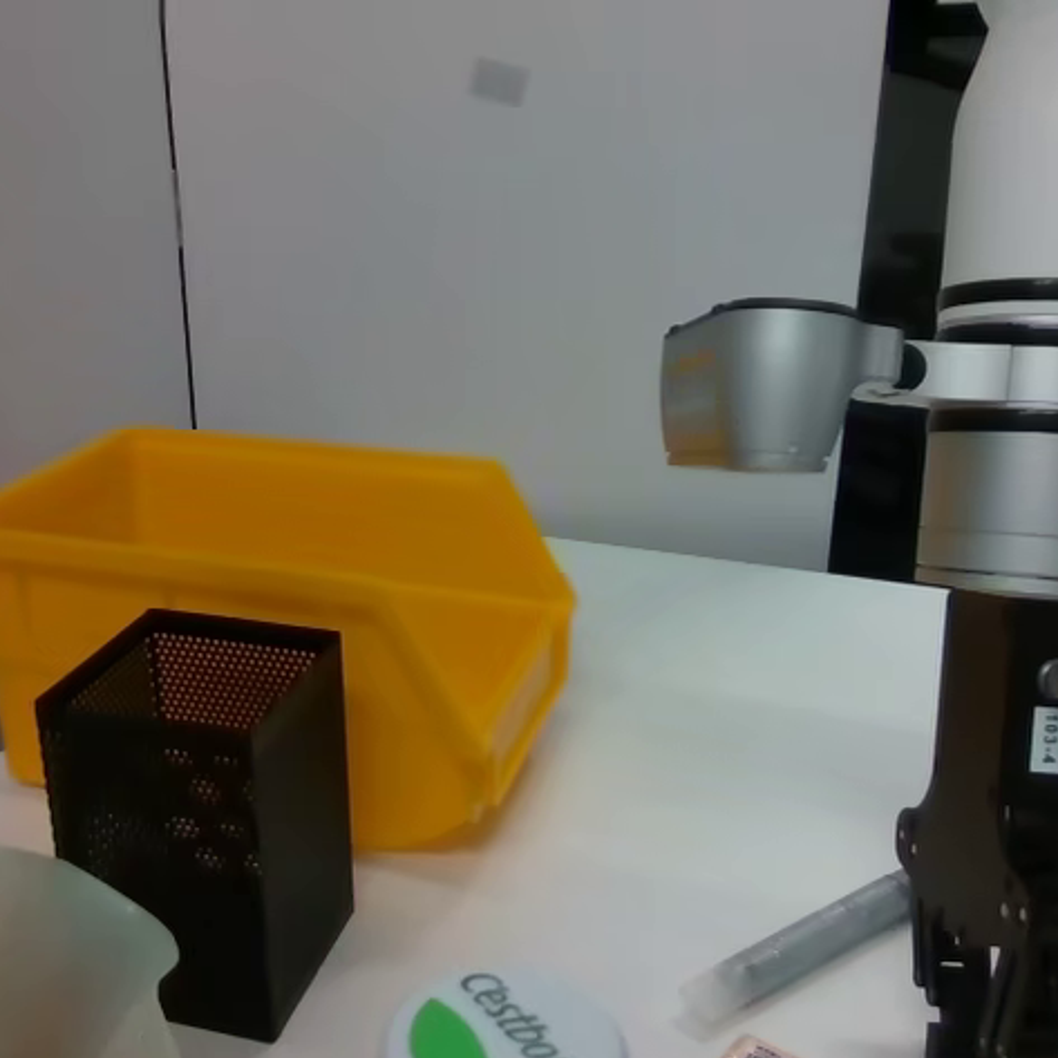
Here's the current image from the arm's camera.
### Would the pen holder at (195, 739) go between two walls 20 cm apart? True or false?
true

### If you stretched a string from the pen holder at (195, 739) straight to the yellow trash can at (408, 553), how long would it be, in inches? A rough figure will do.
9 in

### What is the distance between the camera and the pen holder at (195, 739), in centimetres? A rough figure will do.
39 cm

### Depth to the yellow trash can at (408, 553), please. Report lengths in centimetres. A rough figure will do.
59 cm

